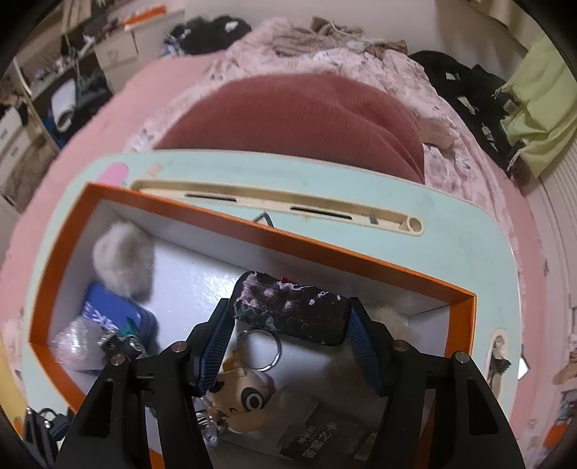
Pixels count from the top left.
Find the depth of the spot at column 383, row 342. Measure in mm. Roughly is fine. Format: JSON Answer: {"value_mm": 75}
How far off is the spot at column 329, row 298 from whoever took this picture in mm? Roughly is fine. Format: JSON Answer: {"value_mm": 108}
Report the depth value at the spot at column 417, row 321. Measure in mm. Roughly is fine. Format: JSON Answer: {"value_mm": 140}
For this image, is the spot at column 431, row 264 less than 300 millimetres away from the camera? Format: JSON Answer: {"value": true}
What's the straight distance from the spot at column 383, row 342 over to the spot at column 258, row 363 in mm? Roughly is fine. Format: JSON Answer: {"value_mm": 93}
